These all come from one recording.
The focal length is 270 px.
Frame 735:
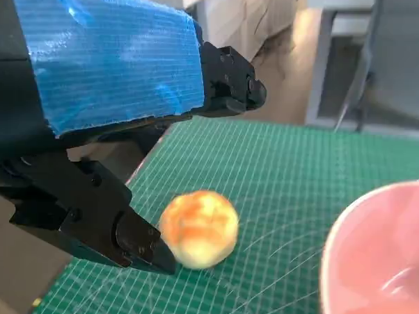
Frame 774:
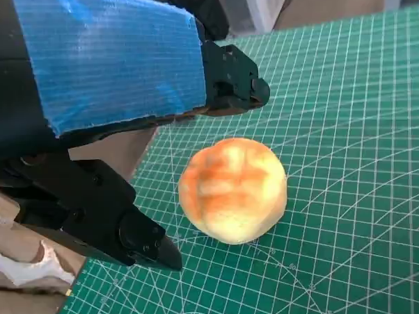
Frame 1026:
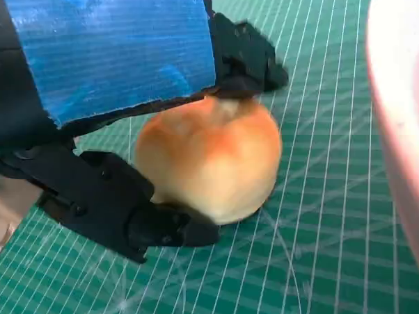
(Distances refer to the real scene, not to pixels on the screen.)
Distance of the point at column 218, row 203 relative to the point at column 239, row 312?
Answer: 51 millimeters
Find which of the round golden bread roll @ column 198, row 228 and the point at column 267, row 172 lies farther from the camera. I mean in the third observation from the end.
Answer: the point at column 267, row 172
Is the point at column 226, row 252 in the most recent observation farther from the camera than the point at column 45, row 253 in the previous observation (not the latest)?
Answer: no
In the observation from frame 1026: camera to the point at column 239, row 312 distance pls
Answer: 116 millimeters
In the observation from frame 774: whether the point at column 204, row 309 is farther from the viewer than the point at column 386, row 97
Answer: no
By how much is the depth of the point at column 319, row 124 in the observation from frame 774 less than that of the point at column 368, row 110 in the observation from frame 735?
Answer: 786 millimeters
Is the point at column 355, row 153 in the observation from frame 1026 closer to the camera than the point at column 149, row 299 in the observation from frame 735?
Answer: yes
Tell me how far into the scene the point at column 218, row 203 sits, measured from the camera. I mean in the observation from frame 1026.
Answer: 106 millimeters
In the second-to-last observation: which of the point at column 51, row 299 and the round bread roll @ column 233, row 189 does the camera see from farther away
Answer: the point at column 51, row 299
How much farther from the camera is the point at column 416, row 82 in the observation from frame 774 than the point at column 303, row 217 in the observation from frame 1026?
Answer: 85 millimeters
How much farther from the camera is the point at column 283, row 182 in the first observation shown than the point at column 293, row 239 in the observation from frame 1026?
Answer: 214 millimeters
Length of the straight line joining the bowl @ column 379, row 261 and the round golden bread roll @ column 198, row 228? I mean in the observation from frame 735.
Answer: 147 millimeters
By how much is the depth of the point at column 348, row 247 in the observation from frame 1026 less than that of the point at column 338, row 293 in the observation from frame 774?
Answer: 39 millimeters
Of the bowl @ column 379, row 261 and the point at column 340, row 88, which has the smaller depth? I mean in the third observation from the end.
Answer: the bowl @ column 379, row 261
